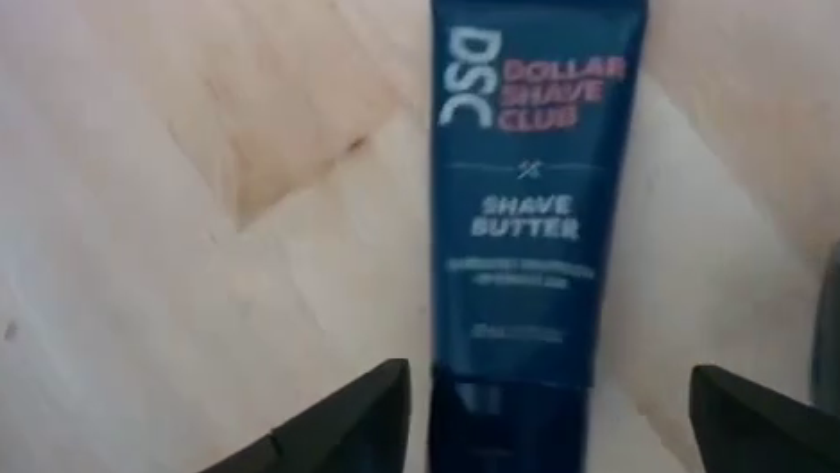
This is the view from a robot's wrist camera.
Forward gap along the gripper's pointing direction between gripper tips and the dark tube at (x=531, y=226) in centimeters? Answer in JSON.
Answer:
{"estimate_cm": 1.1}
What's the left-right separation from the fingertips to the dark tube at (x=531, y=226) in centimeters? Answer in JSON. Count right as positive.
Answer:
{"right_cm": -0.4}
